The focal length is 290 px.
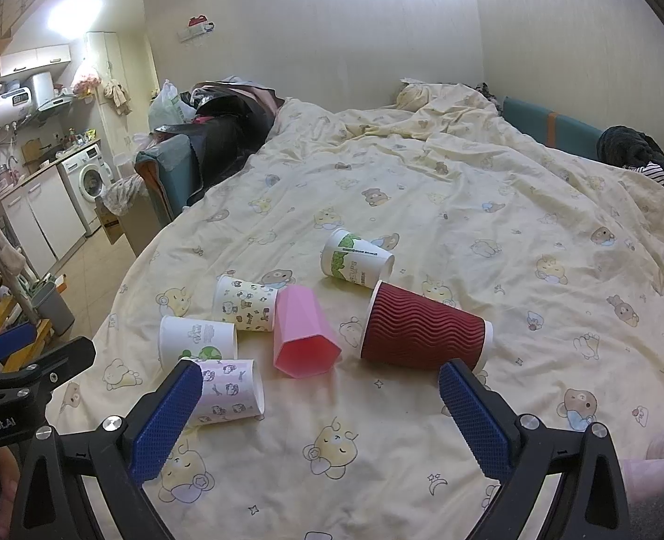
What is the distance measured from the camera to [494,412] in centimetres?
6.9

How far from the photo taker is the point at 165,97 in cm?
94.7

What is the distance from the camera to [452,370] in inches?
3.90

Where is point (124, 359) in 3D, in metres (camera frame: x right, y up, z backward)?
(-0.267, -0.114, -0.288)

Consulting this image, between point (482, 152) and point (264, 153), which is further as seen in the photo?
point (264, 153)

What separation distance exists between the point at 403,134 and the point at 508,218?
2.446 feet

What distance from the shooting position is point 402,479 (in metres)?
0.19

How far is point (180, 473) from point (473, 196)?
2.214 feet

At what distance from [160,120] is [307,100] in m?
0.83

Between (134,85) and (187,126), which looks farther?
(134,85)

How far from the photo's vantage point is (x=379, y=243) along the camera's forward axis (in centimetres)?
46.2

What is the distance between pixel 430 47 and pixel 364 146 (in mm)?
1051

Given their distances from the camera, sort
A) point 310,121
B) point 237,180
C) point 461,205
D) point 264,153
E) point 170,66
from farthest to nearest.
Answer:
point 170,66
point 310,121
point 264,153
point 237,180
point 461,205

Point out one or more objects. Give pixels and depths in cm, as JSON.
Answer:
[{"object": "dark red ribbed cup", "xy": [426, 327], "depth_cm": 26.0}, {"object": "green-logo cup", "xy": [358, 259], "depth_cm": 37.1}, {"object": "pink faceted cup", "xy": [304, 339], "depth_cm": 26.5}, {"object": "cartoon-print cup", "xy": [245, 304], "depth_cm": 31.9}, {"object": "cream bear-print duvet", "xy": [472, 203], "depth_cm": 53.8}, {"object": "pink-print paper cup", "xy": [229, 393], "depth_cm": 21.7}]

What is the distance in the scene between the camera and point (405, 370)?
0.942 ft

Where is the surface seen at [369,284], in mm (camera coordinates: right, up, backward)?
(49, -19, -375)

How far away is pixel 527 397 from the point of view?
0.23 metres

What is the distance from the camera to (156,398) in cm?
7.6
